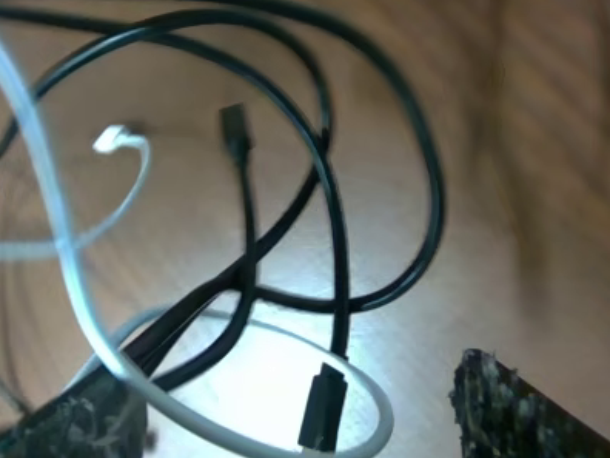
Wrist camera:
Approach-axis distance from fingertips to the black plug located at (233, 113), please. (in centimetres) No need to be exact. Digits only.
Answer:
19
What is the two-direction offset between the gripper axis and the black plug located at (233, 113)? (in centimetres) No need to be exact. Digits only. Count left and up as positive.
Answer:
+3, +2
